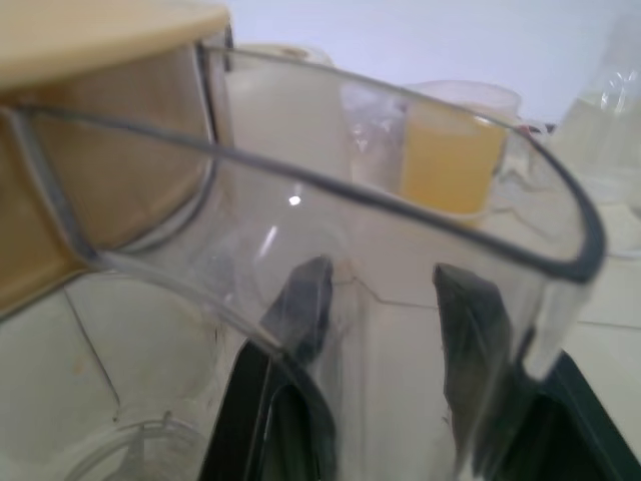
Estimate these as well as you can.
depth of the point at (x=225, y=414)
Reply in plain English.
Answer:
About 5.9 cm from the camera.
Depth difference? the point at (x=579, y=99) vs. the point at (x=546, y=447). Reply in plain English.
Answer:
by 24.7 cm
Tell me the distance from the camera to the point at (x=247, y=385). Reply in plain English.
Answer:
Roughly 6.2 cm from the viewpoint.
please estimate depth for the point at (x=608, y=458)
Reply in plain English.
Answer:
Roughly 5.5 cm from the viewpoint.
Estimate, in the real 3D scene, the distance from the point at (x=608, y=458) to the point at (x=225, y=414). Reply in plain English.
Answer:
Around 5.5 cm, point to point.
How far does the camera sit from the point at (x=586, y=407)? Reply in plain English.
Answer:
It's roughly 6.0 cm from the lens.
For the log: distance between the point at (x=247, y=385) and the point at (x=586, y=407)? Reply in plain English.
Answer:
I get 5.3 cm.
